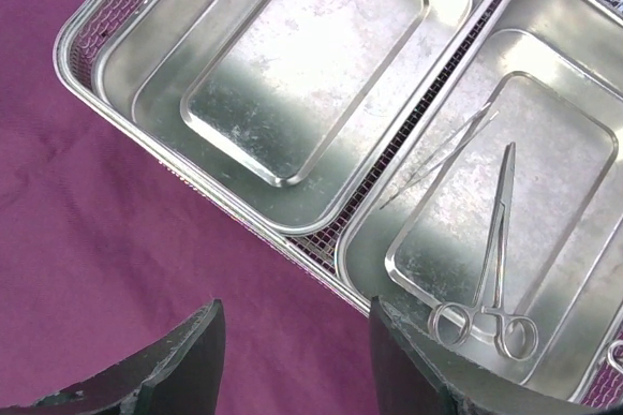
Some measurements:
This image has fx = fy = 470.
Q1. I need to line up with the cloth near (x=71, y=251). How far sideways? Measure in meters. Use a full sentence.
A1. Seen from the wrist camera, the cloth near (x=71, y=251) is offset from the fingertips by 0.141 m left.

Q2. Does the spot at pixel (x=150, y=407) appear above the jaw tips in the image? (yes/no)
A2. No.

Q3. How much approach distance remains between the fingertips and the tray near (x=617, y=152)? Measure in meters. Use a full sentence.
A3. Looking down the gripper's axis, the fingertips are behind the tray near (x=617, y=152) by 0.174 m.

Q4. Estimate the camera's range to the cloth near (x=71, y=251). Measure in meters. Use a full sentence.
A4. The cloth near (x=71, y=251) appears at a camera distance of 0.287 m.

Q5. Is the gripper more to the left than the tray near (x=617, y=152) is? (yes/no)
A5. Yes

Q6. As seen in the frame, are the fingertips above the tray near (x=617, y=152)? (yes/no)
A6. No.

